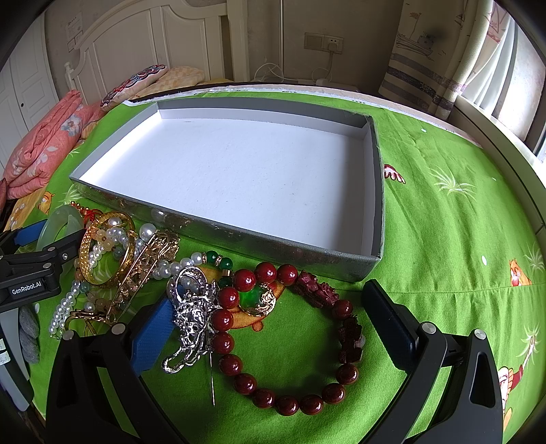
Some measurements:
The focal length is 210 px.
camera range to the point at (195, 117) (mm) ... 237
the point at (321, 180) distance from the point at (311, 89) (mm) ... 255
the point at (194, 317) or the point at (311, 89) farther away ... point at (311, 89)
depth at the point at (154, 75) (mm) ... 652
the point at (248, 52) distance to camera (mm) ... 738
